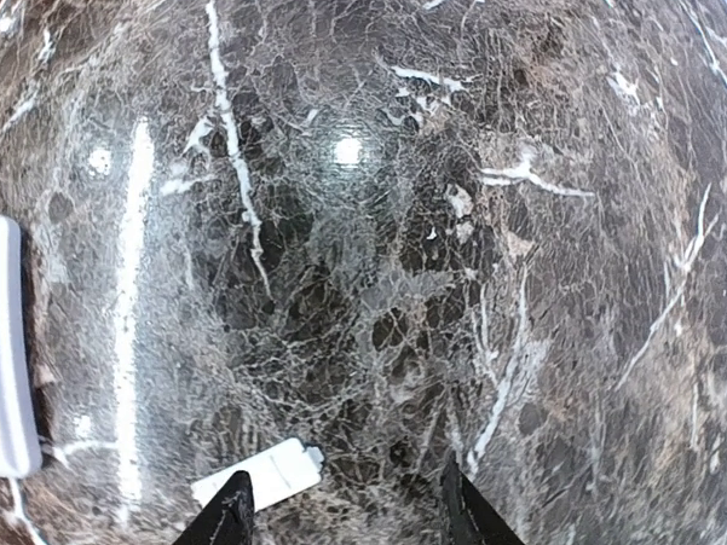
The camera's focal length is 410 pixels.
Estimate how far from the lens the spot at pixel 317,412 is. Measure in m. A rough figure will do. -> 0.17
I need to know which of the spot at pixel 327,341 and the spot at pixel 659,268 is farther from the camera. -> spot at pixel 659,268
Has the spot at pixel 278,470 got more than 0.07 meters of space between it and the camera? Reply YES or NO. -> YES
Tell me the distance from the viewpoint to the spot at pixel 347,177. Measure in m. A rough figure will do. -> 0.19
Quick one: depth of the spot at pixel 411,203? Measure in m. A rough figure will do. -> 0.19
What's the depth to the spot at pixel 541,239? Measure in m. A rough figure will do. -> 0.20
